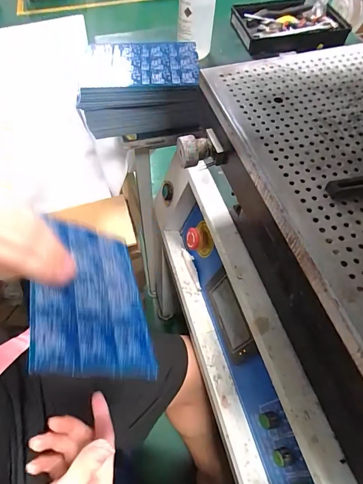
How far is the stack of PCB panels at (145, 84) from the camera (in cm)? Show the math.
Edge pixels: (78, 93), (199, 92)
True size ≈ 21.6 cm
Apparent size = √((199 - 78)² + (93 - 92)²) = 121 px
Focal length ≈ 320 px
Depth = focal length · true size / apparent size = 320 · 21.6 / 121 = 57.1 cm
